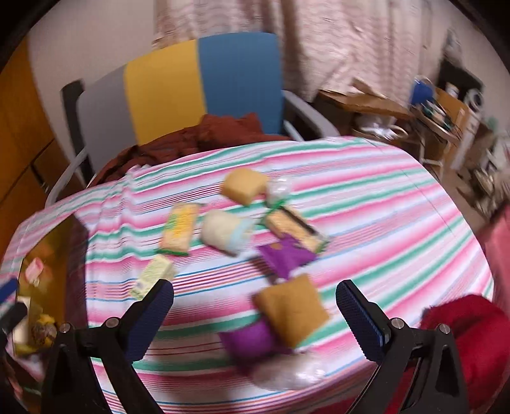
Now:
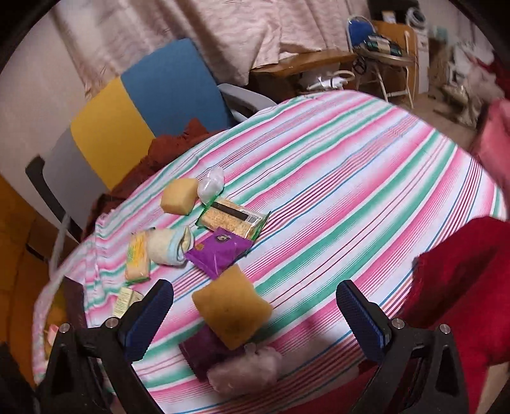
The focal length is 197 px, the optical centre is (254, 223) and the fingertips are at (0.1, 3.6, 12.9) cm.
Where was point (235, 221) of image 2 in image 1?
[302, 233]
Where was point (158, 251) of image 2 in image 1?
[221, 232]
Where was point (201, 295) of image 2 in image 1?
[274, 291]
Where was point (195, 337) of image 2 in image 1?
[243, 329]
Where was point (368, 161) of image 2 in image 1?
[409, 221]
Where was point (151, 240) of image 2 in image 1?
[215, 219]
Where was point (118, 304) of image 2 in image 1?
[147, 271]
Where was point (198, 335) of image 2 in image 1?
[247, 328]
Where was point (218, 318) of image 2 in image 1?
[285, 316]
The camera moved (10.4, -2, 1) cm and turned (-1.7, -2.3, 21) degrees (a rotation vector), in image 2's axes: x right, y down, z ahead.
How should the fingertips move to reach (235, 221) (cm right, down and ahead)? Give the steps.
In image 1: (302, 233)
Lens distortion: small
Without the rotation = (302, 233) rotated by (1.7, 2.3, -21) degrees = (310, 208)
Disparity in x = 310 − 235 = 75 px
Pixels from centre = 310 − 254 = 56 px
Depth = (focal length × move right − pixels from centre × move ahead) ÷ disparity = (197 × 10.4 − 56 × 1) ÷ 75 = (2048.8 − 56) ÷ 75 = 1992.8 ÷ 75 = 26.6 cm
Right of the camera = (x − centre x) × depth ÷ focal length = (235 − 254) × 26.6 ÷ 197 = -2.6 cm
Down from the camera = (y − centre y) × depth ÷ focal length = (221 − 223) × 26.6 ÷ 197 = -0.3 cm
Offset = (right, down, depth) − fingertips = (-2.6, -0.3, 26.6) − (0.1, 3.6, 12.9) = (-2.7, -3.9, 13.7) cm
Would closing now pinch that exact spot? no
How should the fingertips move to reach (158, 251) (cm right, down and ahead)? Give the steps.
In image 1: (221, 232)
Lens distortion: too large to triangulate
Depth by eye ≈ 25.3 cm
Right of the camera ≈ -13.4 cm
Down from the camera ≈ 4.0 cm
Offset = (right, down, depth) − fingertips = (-13.4, 4.0, 25.3) − (0.1, 3.6, 12.9) = (-13.5, 0.4, 12.4) cm
Would closing now pinch that exact spot? no
